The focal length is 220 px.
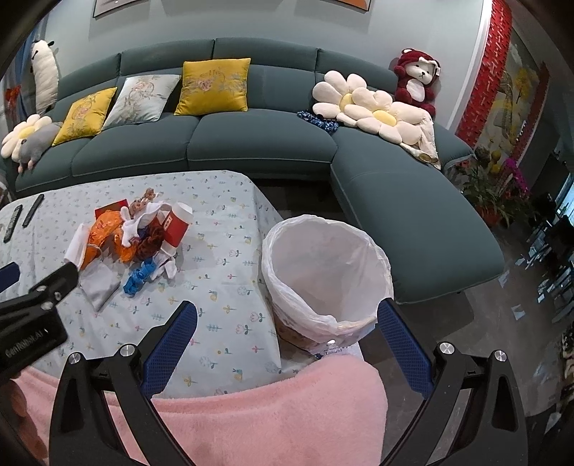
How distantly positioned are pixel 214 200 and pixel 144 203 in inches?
6.98

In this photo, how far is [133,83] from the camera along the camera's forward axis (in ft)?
2.787

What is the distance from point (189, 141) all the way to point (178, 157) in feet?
0.297

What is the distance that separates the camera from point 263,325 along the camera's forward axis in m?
0.325

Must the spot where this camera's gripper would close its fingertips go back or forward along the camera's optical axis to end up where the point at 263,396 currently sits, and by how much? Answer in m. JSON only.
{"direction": "forward", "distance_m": 0.100}

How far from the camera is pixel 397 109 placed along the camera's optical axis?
117.2 centimetres

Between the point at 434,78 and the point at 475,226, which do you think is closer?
the point at 475,226

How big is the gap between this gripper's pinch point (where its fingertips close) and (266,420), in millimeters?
176

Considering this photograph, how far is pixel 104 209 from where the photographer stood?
0.382m

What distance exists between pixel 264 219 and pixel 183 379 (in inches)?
18.21

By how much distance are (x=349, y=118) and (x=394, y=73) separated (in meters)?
0.771

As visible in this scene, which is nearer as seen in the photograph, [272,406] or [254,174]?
[272,406]

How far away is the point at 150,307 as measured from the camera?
12.15 inches

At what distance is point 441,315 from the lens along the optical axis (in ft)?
2.929

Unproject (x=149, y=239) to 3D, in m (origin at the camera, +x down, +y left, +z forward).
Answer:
(-0.003, 0.236, 0.324)

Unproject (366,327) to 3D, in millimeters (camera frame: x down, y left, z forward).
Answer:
(150, -136, 348)

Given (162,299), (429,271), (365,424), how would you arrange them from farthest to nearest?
(429,271) > (162,299) > (365,424)

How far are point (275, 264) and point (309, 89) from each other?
1328 mm

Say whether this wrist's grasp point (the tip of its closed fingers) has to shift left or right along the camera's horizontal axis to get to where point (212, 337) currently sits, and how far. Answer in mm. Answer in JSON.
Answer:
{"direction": "left", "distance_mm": 116}

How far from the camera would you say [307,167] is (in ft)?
3.362

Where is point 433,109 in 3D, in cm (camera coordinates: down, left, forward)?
(-107.8, -119.2, 130.0)

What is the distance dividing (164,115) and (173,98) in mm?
160

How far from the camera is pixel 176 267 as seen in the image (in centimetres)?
37.0

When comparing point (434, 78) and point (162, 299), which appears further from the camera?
point (434, 78)

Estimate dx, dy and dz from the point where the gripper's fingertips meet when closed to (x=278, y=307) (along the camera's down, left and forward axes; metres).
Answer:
(0.072, 0.018, 0.225)

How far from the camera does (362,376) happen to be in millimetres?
241

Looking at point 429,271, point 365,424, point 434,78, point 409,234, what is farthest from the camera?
point 434,78
